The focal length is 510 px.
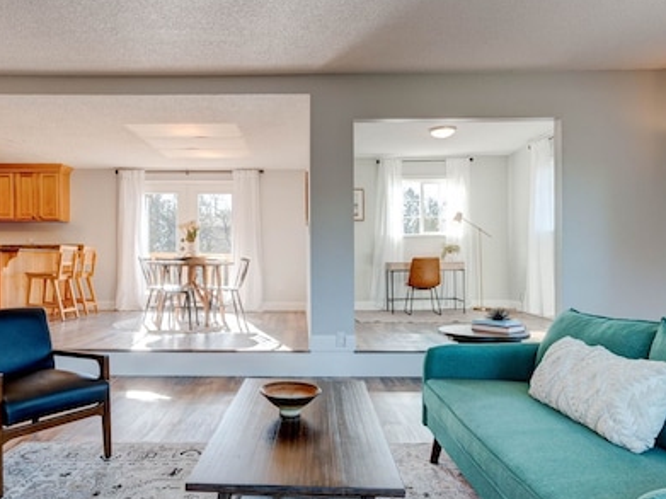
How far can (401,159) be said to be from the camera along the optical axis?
8.36 meters

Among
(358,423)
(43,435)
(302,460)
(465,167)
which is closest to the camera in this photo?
(302,460)

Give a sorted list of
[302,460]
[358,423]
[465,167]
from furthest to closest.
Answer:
[465,167], [358,423], [302,460]

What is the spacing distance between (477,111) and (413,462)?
10.6 ft

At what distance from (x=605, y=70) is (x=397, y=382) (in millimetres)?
3346

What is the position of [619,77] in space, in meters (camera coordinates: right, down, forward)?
(2.56, -1.55, 4.73)

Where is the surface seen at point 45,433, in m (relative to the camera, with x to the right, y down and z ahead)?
(-1.73, 1.10, 2.94)

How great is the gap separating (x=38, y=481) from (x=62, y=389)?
428mm

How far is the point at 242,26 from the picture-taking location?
11.7 feet

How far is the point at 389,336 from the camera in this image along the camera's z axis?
5.81 meters

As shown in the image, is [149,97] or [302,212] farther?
[302,212]

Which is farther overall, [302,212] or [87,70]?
[302,212]

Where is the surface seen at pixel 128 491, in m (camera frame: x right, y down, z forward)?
(-0.93, 1.10, 2.25)

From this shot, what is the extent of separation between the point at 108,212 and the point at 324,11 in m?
6.24

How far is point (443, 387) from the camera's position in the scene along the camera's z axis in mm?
2450

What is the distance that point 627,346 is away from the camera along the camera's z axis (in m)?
2.08

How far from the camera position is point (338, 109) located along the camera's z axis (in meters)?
4.60

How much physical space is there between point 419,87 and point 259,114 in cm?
164

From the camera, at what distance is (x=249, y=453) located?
63.2 inches

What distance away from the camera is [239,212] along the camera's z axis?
27.2 ft

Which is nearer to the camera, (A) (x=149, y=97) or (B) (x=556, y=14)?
(B) (x=556, y=14)

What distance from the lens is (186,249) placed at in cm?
810

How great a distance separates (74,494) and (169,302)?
5.60 meters
